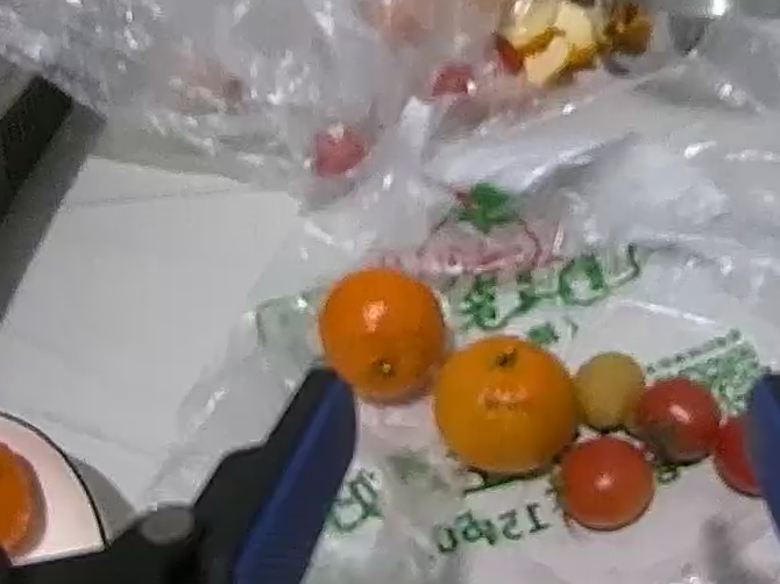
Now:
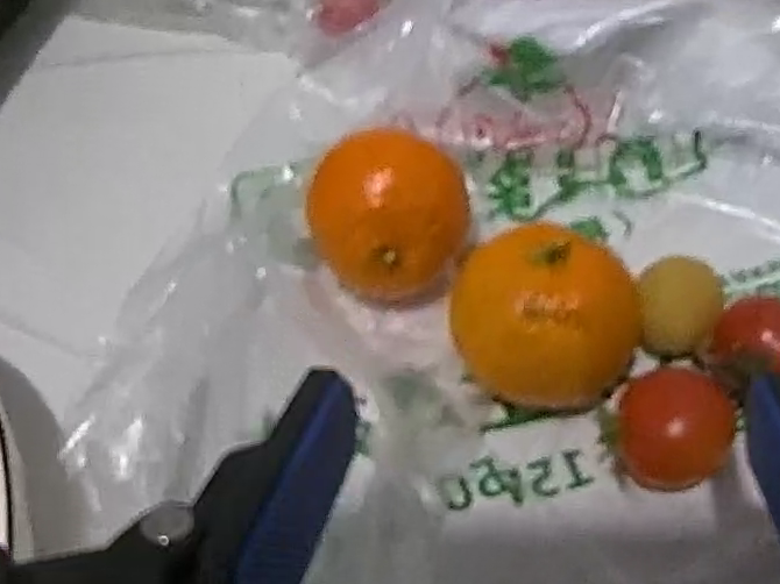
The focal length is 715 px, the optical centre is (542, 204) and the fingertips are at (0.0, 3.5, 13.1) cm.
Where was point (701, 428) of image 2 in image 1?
[626, 481]
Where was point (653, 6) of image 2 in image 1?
[585, 146]
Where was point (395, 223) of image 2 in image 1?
[388, 342]
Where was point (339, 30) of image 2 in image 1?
[332, 174]
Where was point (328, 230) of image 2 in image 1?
[338, 349]
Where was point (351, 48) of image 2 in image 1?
[344, 198]
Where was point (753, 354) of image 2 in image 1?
[664, 425]
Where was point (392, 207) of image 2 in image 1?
[386, 330]
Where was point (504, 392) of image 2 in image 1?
[477, 463]
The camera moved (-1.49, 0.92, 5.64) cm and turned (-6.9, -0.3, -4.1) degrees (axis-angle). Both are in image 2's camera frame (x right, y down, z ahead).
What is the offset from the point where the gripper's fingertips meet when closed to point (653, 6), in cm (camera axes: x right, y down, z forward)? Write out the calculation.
In image 1: (585, 146)
Lens distortion: too large to triangulate
Depth by eye ~ 23.5 cm
Right of the camera ~ 3.8 cm
Down from the camera ~ -6.8 cm
Offset = (right, down, depth) - fingertips = (3.8, -6.8, 23.5) - (0.0, 3.5, 13.1) = (3.8, -10.3, 10.4) cm
If I closed now, would that point be between the fingertips? no
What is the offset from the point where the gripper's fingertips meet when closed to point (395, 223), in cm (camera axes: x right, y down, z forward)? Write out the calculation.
In image 1: (388, 342)
Lens distortion: too large to triangulate
Depth by eye ~ 17.4 cm
Right of the camera = (x - centre x) * depth / focal length = (395 - 542) * 17.4 / 715 = -3.6 cm
Down from the camera = (y - centre y) * depth / focal length = (223 - 204) * 17.4 / 715 = 0.5 cm
Offset = (right, down, depth) - fingertips = (-3.6, 0.5, 17.4) - (0.0, 3.5, 13.1) = (-3.6, -3.0, 4.3) cm
If I closed now, would that point be between the fingertips? no
